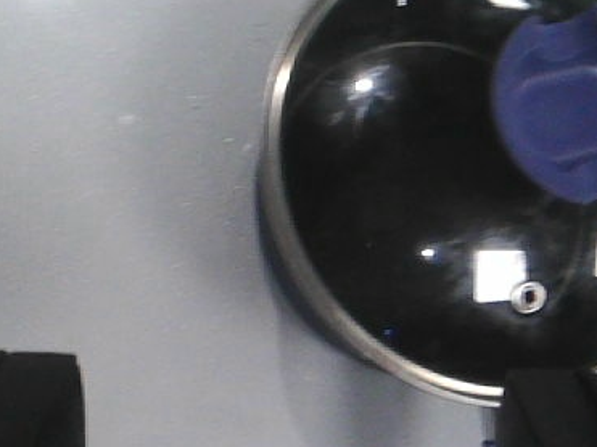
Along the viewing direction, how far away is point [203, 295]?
13.3 in
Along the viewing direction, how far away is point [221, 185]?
13.7 in
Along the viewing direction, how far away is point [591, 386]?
4.0 in
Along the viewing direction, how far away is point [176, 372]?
13.0 in
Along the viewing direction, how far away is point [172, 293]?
13.2 in
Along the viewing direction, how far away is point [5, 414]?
3.6 in
